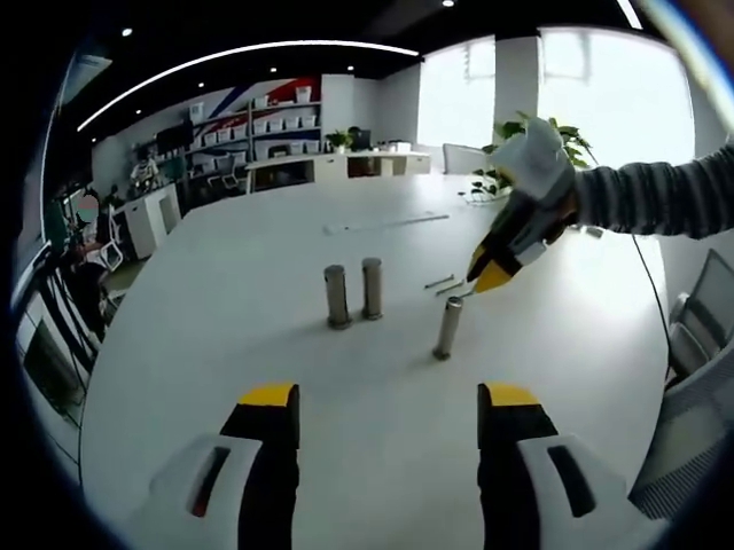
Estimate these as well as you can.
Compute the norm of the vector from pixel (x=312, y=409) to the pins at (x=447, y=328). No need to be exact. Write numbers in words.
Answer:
Thirteen centimetres.
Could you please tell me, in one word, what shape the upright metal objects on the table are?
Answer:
Cylindrical
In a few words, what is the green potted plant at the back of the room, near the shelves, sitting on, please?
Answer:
On a cabinet or counter
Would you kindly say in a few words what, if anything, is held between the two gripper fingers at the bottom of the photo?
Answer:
Nothing, it's empty
